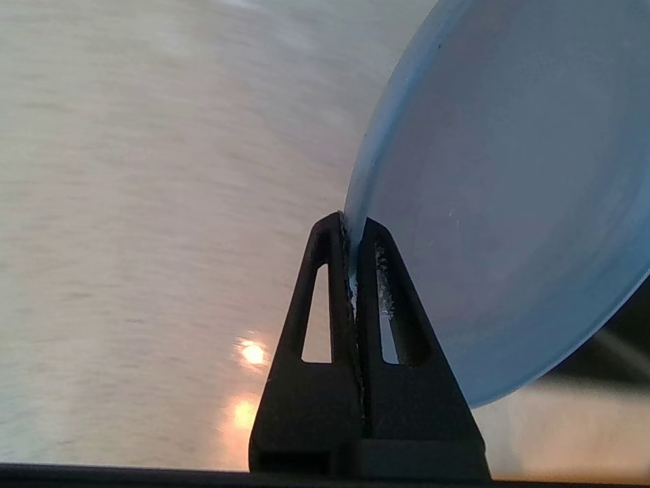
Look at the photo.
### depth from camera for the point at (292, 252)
Around 25.3 cm.

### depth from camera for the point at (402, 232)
Around 16.5 cm.

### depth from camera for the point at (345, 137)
Around 23.8 cm.

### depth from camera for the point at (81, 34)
Around 17.4 cm.

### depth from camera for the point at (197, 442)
Around 27.1 cm.

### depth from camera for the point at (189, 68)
Around 19.6 cm.

